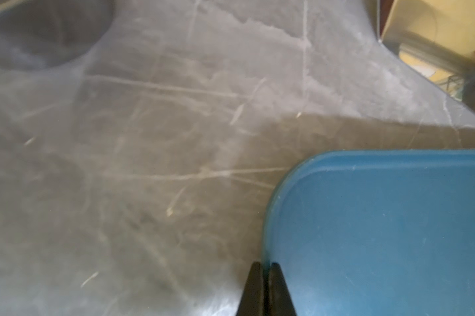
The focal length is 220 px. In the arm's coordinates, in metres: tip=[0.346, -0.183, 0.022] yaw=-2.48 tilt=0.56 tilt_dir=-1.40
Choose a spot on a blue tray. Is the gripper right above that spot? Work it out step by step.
Blue tray: at (422, 247)
Going straight down, the gripper lands at: (252, 256)
Gap right in the image ~ 0.111 m
Gap up in the image ~ -0.008 m (measured parallel to the ground, though from here the point appears above the landing spot)
Image right, in the arm's axes = (cos(yaw), sin(yaw)) = (cos(-2.48), sin(-2.48)) = (-0.789, -0.614)
Image up, in the arm's axes = (-sin(yaw), cos(yaw)) = (0.614, -0.789)
Move = gap right * image right + gap up * image up = 0.111 * (-0.789, -0.614) + (-0.008) * (0.614, -0.789) = (-0.092, -0.062) m
New position = tip + move = (0.346, -0.183) + (-0.092, -0.062) = (0.254, -0.245) m
Distance to move = sqrt((-0.092)**2 + (-0.062)**2) = 0.111 m
Lined up (within 0.02 m)? 0.111 >= 0.02, so no
